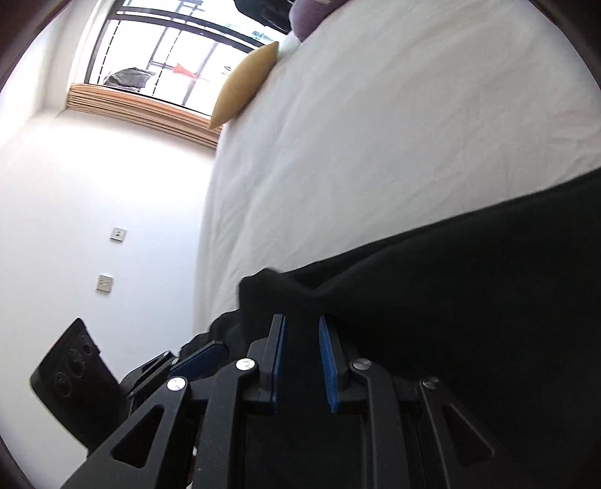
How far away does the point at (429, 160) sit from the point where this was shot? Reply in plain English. It's 0.129 m away.
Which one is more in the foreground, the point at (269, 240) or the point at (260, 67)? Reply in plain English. The point at (269, 240) is the nearer one.
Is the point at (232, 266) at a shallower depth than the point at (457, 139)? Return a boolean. False
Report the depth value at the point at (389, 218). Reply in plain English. Its depth is about 0.149 m.
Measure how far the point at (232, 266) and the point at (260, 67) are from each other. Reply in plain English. About 0.703 m, straight-line.
